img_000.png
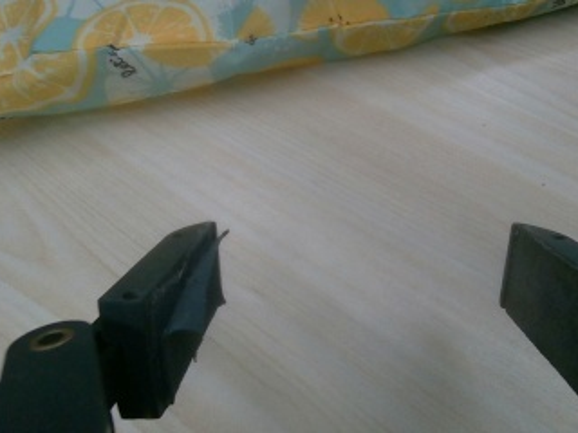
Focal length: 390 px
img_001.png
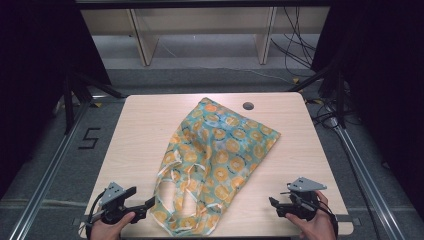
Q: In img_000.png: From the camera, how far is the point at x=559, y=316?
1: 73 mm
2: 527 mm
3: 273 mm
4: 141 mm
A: 1
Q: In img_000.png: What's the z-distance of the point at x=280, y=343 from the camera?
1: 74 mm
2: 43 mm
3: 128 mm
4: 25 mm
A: 3
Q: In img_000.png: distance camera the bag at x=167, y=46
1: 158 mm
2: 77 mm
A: 1
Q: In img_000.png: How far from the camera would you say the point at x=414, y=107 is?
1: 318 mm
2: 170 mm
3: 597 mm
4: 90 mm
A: 2
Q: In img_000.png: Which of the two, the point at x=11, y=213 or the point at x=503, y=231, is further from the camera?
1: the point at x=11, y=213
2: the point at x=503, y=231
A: 1
